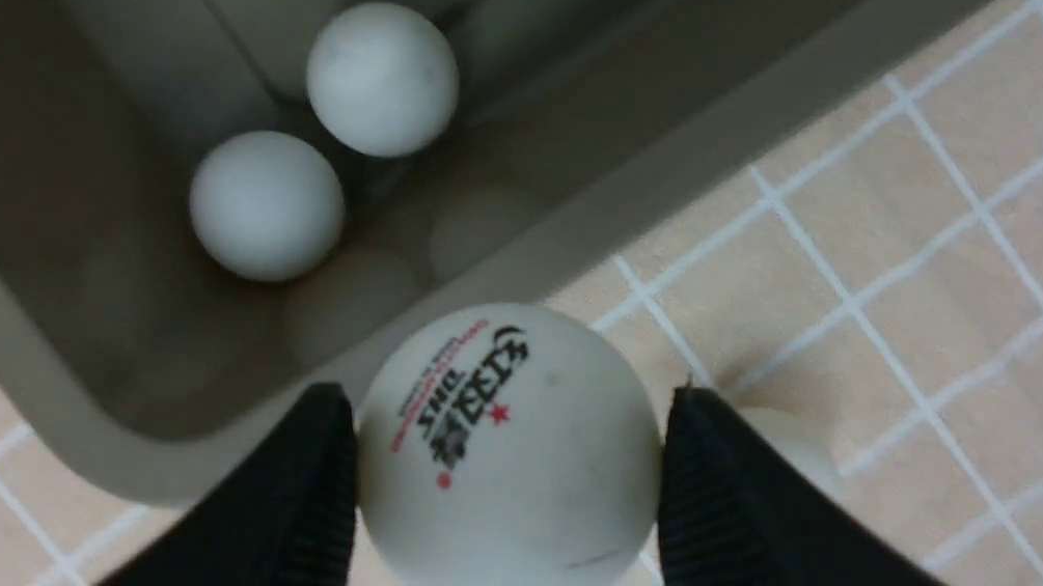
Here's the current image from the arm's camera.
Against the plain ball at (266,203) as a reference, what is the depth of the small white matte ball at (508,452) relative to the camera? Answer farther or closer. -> Closer.
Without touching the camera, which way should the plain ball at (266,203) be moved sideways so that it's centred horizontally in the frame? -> Right.
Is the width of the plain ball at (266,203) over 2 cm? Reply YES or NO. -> YES.
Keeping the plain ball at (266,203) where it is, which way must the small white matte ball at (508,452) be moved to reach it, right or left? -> Left.
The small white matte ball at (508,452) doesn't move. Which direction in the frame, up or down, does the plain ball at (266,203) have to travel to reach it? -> Down.
